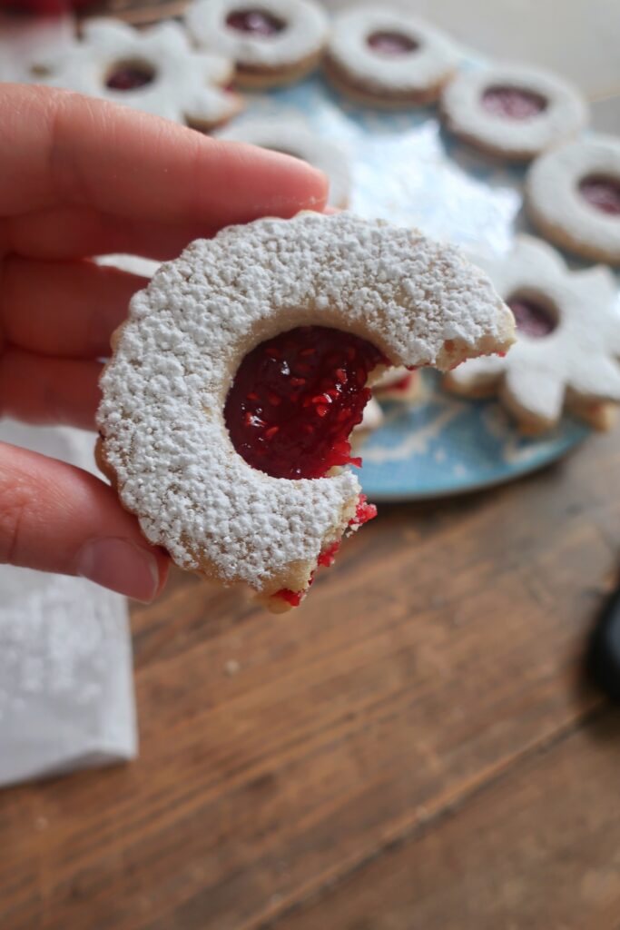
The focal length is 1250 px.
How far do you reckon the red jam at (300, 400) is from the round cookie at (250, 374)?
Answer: In the real scene, the red jam at (300, 400) and the round cookie at (250, 374) are separated by 8 millimetres, point to point.
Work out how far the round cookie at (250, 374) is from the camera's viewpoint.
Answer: The image puts the round cookie at (250, 374) at a depth of 168 millimetres.
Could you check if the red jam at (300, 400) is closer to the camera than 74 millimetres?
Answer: no
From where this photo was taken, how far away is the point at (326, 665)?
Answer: From where the picture was taken, the point at (326, 665) is about 202 millimetres away.
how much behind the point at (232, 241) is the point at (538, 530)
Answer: The front-to-back separation from the point at (232, 241) back to the point at (538, 530) is 51 millimetres.
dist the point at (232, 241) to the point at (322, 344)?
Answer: The distance of the point at (232, 241) from the point at (322, 344) is about 18 millimetres.
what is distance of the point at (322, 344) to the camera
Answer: The camera is separated from the point at (322, 344) by 169 millimetres.
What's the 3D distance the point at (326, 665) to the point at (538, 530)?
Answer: The estimated distance from the point at (538, 530) to the point at (326, 665) is 46 millimetres.
